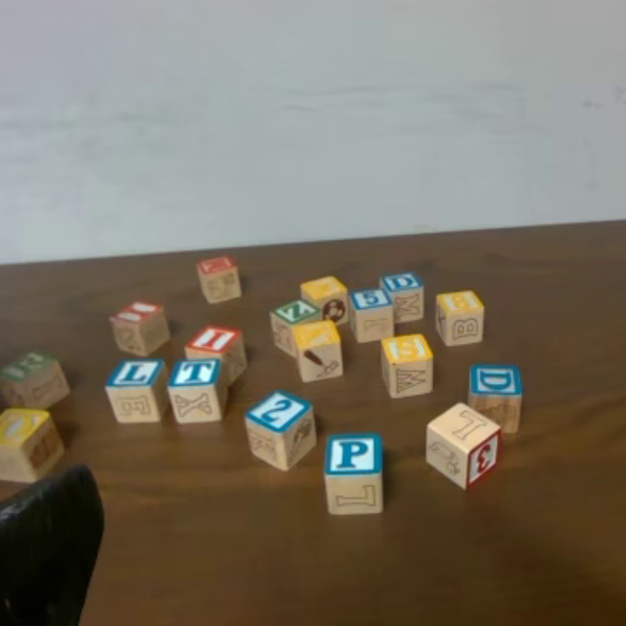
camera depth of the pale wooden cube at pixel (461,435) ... 308 mm
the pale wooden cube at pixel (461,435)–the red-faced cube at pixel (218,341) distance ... 188 mm
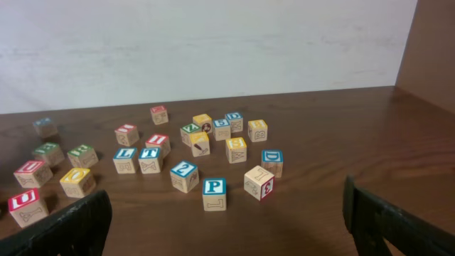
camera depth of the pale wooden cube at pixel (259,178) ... 309 mm
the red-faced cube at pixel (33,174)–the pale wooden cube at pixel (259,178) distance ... 331 mm
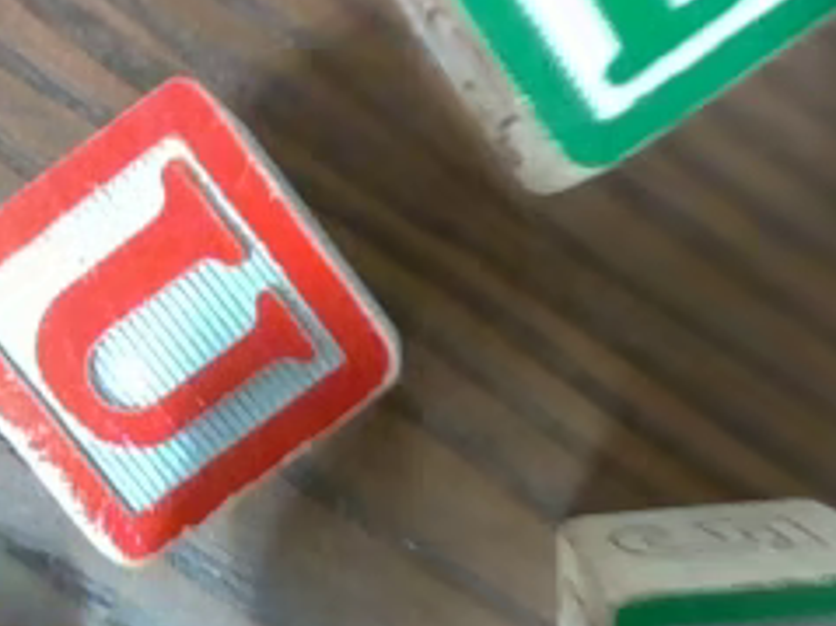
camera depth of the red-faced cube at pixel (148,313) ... 92 mm
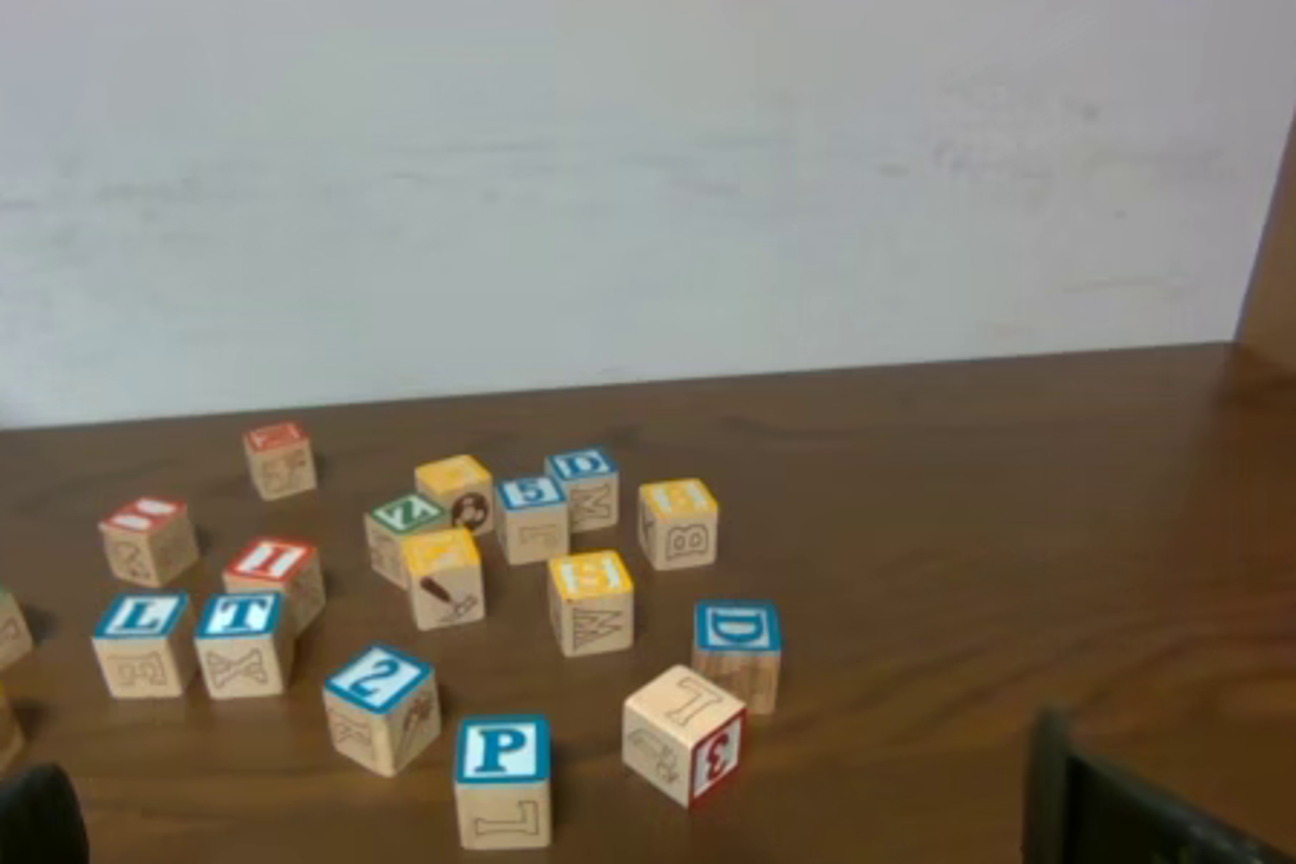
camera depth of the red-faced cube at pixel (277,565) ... 398 mm
